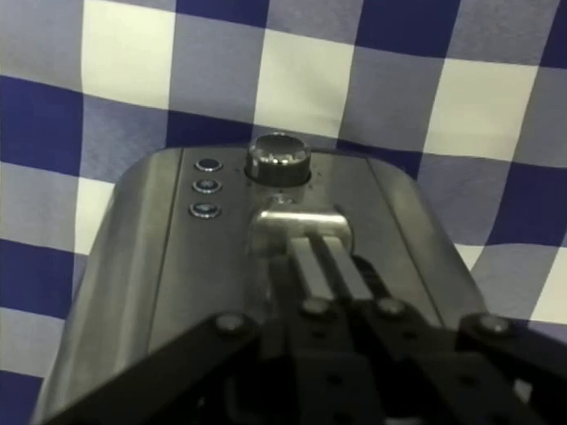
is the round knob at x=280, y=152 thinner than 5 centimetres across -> yes
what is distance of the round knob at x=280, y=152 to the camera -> Approximately 21.6 centimetres.
